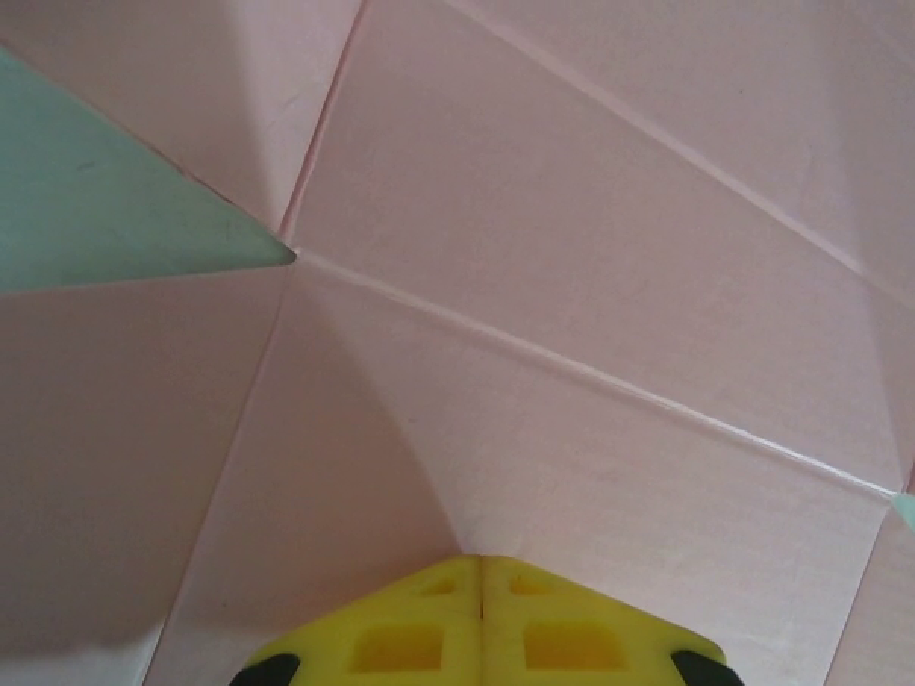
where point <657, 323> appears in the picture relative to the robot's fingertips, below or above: Above.
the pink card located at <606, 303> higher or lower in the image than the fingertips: Higher.
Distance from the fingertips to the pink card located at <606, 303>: 0.050 meters.
